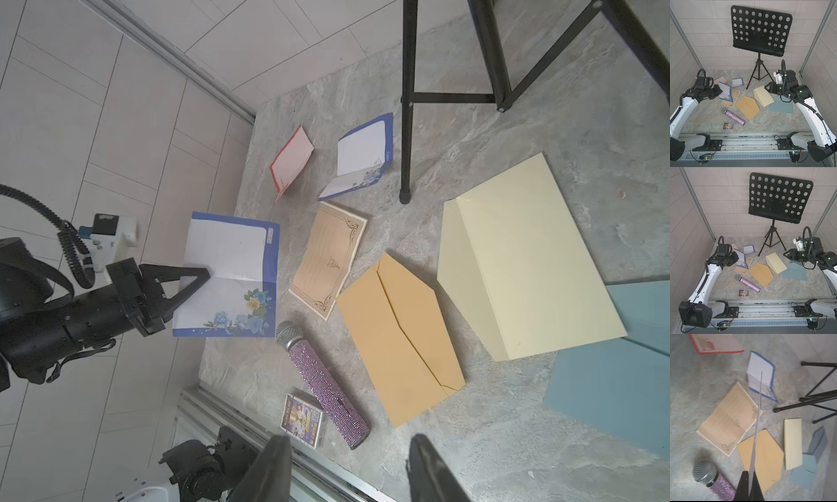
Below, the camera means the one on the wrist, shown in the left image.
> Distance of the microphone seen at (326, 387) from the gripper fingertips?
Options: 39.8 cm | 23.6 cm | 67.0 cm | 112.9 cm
39.8 cm
